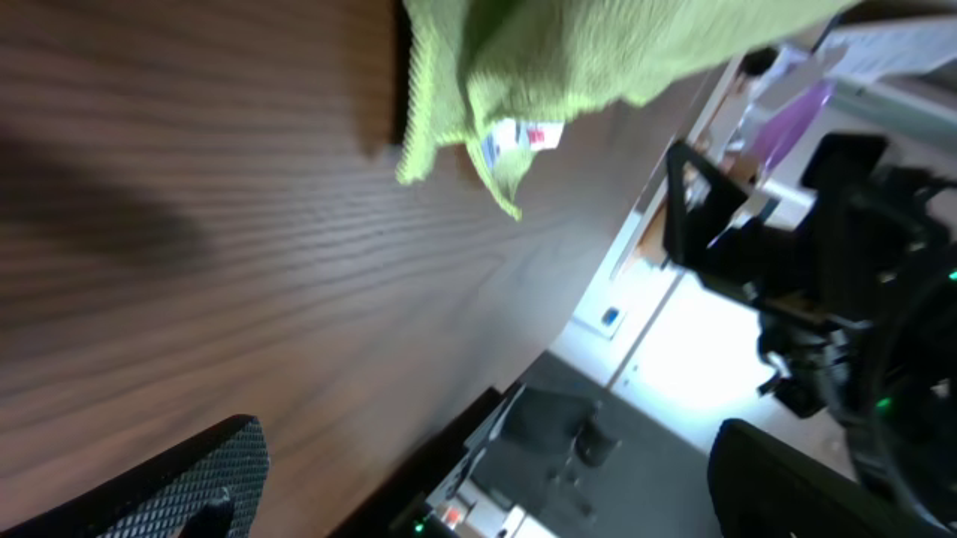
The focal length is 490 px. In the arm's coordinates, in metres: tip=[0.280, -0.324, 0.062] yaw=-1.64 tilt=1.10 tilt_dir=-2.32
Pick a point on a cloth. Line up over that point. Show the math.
Cloth: pixel (533, 60)
Where the gripper would land: (223, 262)
Gap right in the image ≈ 0.078 m
Gap up in the image ≈ 0.023 m
Image right, in the arm's axes = (cos(yaw), sin(yaw)) = (cos(-1.64), sin(-1.64)) = (-0.069, -0.998)
Image up, in the arm's axes = (-sin(yaw), cos(yaw)) = (0.998, -0.069)
Move = gap right × image right + gap up × image up = 0.078 × (-0.069, -0.998) + 0.023 × (0.998, -0.069) = (0.018, -0.079) m
Goal = tip + move = (0.280, -0.324) + (0.018, -0.079) = (0.298, -0.403) m
Length of the move = √(0.018² + (-0.079)²) = 0.081 m
Lined up before the move (within 0.02 m)? 0.081 ≥ 0.02, so no
